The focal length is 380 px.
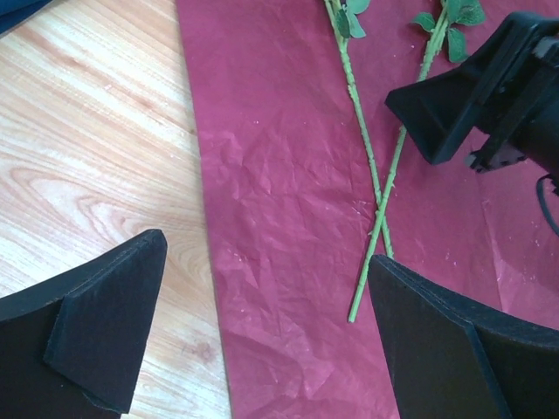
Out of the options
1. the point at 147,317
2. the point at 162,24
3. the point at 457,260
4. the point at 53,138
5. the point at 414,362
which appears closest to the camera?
the point at 414,362

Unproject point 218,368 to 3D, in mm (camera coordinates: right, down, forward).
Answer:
(-42, 110, 257)

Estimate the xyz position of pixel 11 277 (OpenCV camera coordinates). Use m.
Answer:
(-0.163, 0.041, 0.220)

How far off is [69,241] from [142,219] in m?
0.047

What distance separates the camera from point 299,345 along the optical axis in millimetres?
281

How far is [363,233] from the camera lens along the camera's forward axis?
0.316 meters

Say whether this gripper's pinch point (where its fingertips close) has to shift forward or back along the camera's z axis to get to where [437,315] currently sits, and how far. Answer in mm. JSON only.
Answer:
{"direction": "back", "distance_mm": 59}

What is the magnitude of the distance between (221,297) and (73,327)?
18.7 centimetres

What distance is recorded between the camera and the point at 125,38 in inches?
10.45

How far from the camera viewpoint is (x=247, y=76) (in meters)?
0.290

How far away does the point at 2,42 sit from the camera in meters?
0.235

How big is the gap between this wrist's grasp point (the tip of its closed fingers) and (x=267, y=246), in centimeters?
13.4

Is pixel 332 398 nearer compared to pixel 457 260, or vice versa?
pixel 332 398

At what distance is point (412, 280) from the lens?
0.367 ft

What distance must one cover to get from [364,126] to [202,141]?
0.144 meters

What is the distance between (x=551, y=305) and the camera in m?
0.376

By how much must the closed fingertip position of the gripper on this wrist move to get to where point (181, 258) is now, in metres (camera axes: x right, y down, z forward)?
(-0.061, 0.014, 0.110)

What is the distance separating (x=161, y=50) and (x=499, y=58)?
0.222 m

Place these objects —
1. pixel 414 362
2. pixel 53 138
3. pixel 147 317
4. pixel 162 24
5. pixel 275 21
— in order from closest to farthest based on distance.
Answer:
pixel 414 362 → pixel 147 317 → pixel 53 138 → pixel 162 24 → pixel 275 21

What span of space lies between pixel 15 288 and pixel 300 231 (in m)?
0.194

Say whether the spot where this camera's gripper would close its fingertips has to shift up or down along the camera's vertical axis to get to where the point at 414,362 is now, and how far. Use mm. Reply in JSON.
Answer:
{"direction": "down", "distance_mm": 22}

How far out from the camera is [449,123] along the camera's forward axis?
0.873 ft

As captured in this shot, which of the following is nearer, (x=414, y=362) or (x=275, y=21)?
(x=414, y=362)

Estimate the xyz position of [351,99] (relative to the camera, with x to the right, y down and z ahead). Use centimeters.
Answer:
(6.2, -9.5, 32.9)

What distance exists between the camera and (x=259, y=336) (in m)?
0.271

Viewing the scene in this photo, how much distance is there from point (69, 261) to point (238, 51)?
7.67 inches

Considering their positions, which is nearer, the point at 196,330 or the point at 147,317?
the point at 147,317
